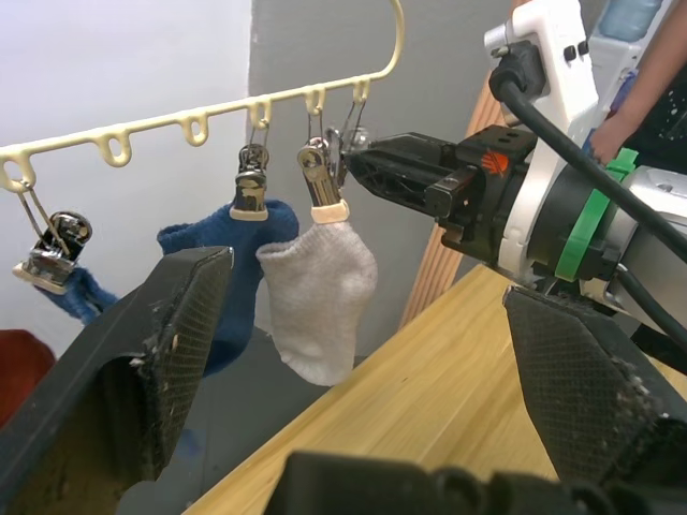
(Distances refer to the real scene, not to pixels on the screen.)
* **range the point at (501, 81) to the point at (491, 56):** 2 cm.
* **closer to camera (the point at (381, 367) vs the point at (547, 47)):** The point at (547, 47).
* **depth diff the point at (492, 168) - the point at (501, 81):** 3 cm.
* **camera-to-point at (491, 56) distance:** 15 cm.
* **the point at (619, 350) range from camera:** 7 cm.
* **distance camera to the point at (530, 100):** 15 cm.
* **the point at (530, 100) to the point at (492, 168) dist:** 3 cm.
